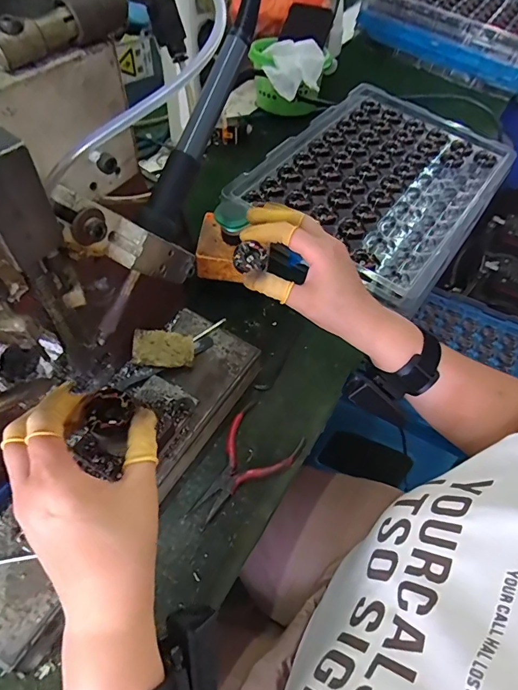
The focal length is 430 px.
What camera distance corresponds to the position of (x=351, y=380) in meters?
0.429

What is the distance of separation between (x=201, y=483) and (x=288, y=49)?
0.616 m

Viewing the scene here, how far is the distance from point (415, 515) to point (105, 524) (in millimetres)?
210

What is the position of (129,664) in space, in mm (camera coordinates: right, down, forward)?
(-69, 171, 228)

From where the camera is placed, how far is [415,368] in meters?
0.394

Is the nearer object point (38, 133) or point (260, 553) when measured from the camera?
point (38, 133)

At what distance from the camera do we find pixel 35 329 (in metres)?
0.193

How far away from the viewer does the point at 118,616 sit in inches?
9.09

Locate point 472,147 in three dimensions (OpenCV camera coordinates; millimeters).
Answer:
(322, -295, 638)

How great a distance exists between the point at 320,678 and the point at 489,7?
119.0 centimetres

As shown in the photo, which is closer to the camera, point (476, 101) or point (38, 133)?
point (38, 133)

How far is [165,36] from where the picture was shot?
0.840 ft

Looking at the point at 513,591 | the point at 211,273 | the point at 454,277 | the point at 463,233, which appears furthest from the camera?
the point at 454,277

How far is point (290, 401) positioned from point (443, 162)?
1.421 ft

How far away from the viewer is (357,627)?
275 millimetres

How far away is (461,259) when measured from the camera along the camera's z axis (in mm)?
1034

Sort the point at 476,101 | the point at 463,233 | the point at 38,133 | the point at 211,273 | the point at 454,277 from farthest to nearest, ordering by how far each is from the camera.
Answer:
the point at 454,277
the point at 476,101
the point at 463,233
the point at 211,273
the point at 38,133

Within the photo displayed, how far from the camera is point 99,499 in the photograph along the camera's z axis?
247 millimetres

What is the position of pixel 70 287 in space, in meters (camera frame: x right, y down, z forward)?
(-0.088, -0.027, 0.208)

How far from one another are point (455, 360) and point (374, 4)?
82.7 cm

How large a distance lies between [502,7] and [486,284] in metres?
0.579

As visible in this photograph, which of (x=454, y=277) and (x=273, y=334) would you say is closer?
(x=273, y=334)

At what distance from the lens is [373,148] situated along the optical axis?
0.626 m
